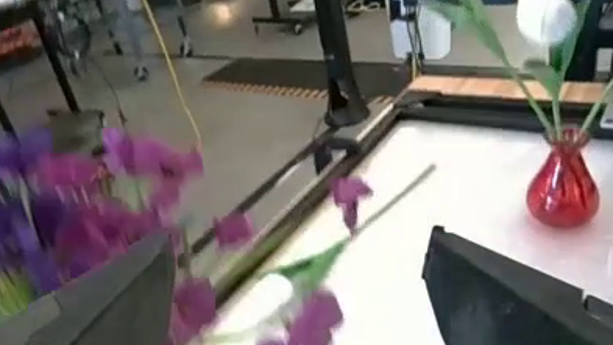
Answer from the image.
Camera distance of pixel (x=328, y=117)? 275 cm.
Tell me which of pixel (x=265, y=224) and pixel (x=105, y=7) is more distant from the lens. Pixel (x=105, y=7), I'd say.
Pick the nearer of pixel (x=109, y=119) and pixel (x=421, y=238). Pixel (x=421, y=238), it seems.
